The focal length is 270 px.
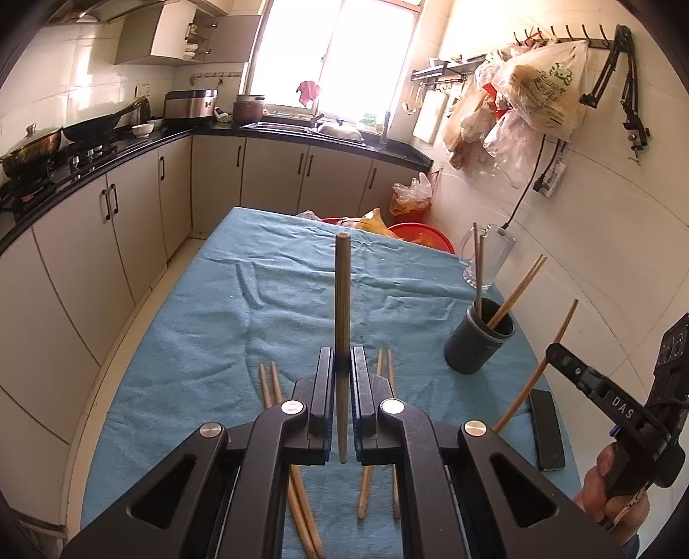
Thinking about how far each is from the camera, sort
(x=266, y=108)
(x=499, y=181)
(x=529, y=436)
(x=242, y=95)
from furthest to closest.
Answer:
1. (x=266, y=108)
2. (x=242, y=95)
3. (x=499, y=181)
4. (x=529, y=436)

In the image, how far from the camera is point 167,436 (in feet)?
0.654

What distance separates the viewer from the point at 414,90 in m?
1.444

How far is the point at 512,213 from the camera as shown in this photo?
722 millimetres

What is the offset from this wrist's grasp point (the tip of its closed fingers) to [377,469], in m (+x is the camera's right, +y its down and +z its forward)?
(0.038, 0.166, 0.108)

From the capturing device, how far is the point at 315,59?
1417 mm

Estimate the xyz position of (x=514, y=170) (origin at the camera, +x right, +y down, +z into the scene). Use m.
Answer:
(0.528, -0.356, 0.631)

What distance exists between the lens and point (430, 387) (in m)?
0.345

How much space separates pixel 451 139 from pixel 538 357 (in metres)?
0.944

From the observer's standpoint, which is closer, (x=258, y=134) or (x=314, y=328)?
(x=314, y=328)

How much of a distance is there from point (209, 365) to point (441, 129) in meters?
1.600

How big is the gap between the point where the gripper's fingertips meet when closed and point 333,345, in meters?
0.238

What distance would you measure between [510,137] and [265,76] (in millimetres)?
1816

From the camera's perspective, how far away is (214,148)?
4.160 feet

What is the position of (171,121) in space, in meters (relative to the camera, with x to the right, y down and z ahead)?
(-1.016, -0.986, 1.097)

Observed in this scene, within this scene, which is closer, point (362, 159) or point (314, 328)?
point (314, 328)

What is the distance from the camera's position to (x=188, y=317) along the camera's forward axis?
1.071ft

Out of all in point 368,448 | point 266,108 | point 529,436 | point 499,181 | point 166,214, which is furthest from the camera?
point 266,108

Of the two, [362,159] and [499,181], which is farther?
[362,159]

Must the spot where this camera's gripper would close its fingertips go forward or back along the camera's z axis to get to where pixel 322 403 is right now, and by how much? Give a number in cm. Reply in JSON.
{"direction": "back", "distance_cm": 5.2}

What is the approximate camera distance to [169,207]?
120.4 cm

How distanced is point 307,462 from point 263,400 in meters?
0.237

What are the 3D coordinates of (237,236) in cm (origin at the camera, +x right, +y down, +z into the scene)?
(-21.5, -10.3, 50.8)

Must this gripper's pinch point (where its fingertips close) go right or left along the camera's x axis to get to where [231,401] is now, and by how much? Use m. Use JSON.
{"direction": "left", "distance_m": 0.125}

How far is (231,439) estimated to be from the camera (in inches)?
2.48

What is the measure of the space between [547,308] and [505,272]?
0.220 meters

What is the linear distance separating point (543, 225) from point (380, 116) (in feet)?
5.162
